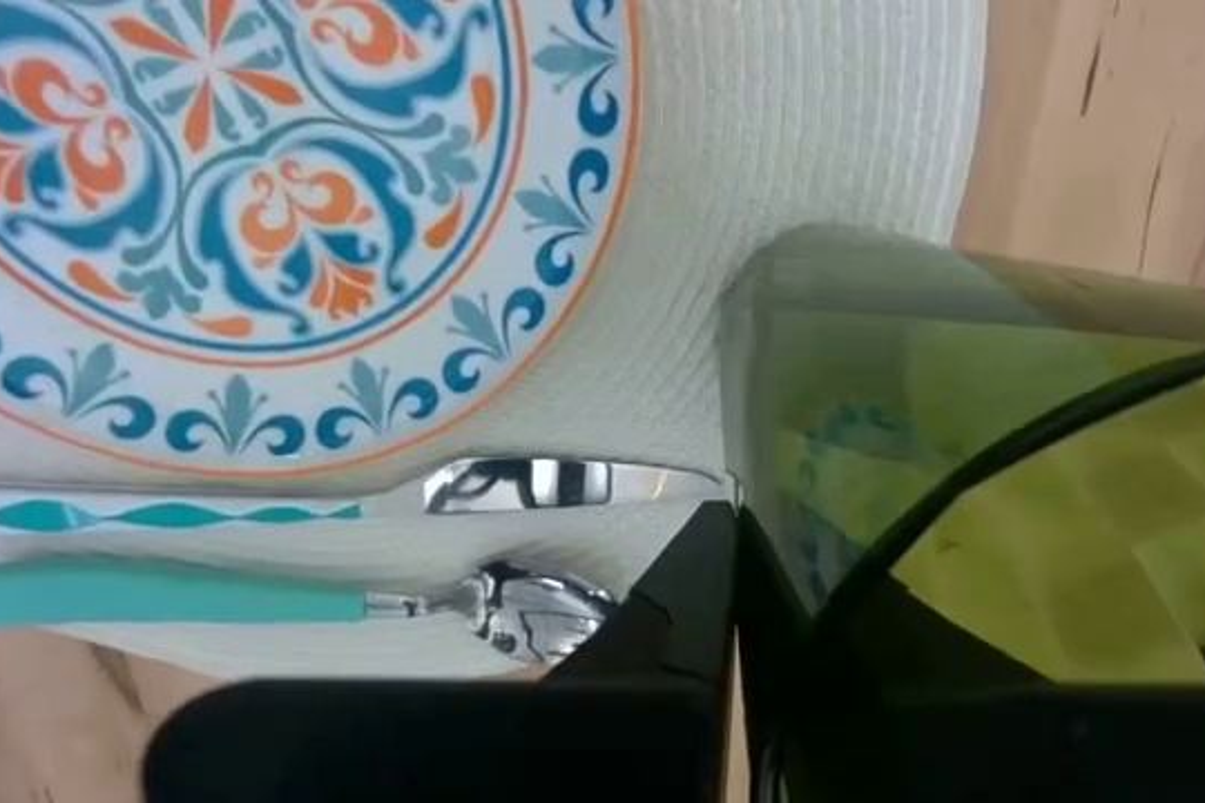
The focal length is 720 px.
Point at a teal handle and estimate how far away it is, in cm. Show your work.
Location: (50, 589)
Edges: (164, 560), (165, 621)
Apparent size = sqrt((165 - 164)^2 + (621 - 560)^2) = 61 px
Actual size: about 1.8 cm
Depth = focal length * actual size / apparent size = 720 * 1.8 / 61 = 21.2 cm
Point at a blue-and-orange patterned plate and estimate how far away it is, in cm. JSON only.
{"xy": [288, 188], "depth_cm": 18.1}
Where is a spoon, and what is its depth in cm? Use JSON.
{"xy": [529, 610], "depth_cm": 22.4}
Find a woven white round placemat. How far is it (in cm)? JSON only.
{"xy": [808, 92], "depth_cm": 19.0}
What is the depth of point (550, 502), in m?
0.224
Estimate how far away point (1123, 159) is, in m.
0.206
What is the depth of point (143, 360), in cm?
19.0
